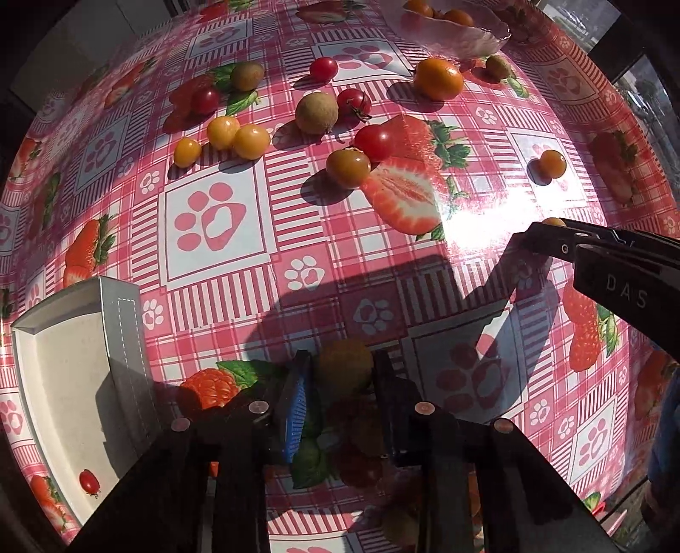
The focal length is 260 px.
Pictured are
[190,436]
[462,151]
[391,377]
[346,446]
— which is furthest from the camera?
[462,151]

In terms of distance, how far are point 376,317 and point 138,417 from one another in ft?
0.47

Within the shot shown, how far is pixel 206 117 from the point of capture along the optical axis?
14.6 cm

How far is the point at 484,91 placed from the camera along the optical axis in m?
0.15

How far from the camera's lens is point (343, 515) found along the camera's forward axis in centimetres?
11.8

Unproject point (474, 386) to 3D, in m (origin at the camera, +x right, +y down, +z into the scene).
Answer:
(0.074, 0.054, 0.127)

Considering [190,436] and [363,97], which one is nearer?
[190,436]

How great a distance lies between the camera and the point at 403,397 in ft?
0.28

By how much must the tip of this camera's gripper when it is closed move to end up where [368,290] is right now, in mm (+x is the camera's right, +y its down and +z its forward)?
(14, -34, 3)

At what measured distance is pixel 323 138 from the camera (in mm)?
143

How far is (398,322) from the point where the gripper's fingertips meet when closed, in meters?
0.03

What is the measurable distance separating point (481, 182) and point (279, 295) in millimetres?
142

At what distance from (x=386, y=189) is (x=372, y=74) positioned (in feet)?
0.36

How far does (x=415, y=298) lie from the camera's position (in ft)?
0.44

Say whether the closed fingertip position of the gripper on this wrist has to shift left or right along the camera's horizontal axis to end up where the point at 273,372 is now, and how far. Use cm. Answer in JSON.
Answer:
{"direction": "left", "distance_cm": 3.5}

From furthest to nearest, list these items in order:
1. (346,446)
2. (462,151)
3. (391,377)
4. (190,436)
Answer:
1. (462,151)
2. (346,446)
3. (391,377)
4. (190,436)

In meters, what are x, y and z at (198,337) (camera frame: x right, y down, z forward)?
(-0.080, 0.027, 0.129)

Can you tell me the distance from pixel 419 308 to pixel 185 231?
142mm

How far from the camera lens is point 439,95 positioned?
136 millimetres

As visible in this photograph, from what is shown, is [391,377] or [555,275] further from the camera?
[555,275]

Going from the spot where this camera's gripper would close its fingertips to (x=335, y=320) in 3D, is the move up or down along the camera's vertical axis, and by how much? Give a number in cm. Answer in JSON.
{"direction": "up", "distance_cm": 1.9}

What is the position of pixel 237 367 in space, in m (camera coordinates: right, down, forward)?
(-0.055, 0.041, 0.127)

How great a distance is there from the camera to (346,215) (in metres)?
0.14

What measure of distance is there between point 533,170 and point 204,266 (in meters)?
0.24

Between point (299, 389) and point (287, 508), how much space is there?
10.3 cm

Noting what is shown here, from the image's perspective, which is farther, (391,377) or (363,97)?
(363,97)

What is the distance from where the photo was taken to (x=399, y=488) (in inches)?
4.76
